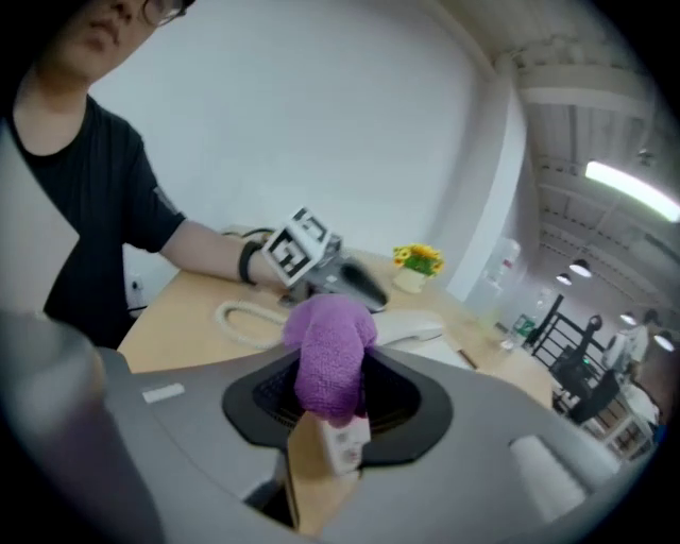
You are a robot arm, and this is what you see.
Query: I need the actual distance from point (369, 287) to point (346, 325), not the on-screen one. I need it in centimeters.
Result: 15.5 cm
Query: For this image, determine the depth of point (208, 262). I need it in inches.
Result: 9.8 in
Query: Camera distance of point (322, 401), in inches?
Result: 2.6 in
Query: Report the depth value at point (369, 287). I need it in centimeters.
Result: 24.1 cm
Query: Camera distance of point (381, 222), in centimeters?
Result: 90.8 cm
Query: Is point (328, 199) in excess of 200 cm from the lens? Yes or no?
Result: no
